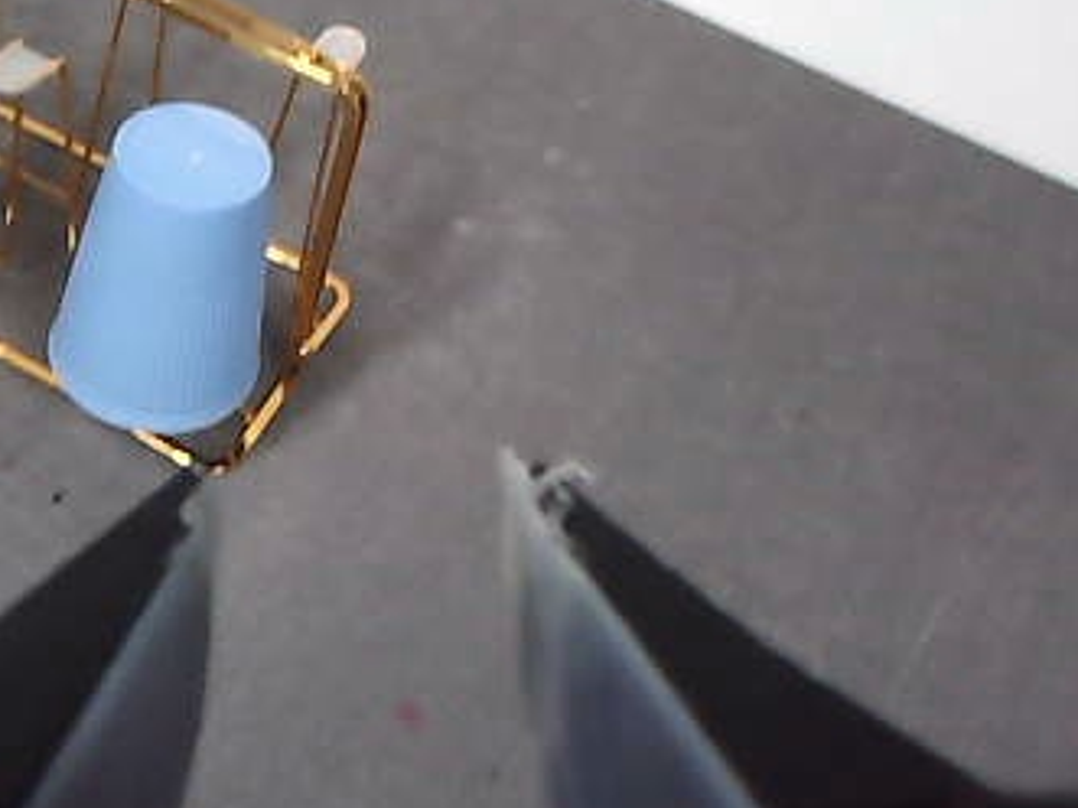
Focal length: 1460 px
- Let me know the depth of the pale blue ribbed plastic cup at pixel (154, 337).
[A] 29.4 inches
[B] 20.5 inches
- B
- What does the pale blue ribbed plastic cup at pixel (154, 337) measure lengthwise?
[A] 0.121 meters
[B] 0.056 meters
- A
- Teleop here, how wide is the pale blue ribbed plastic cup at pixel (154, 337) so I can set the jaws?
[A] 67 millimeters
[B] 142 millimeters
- A
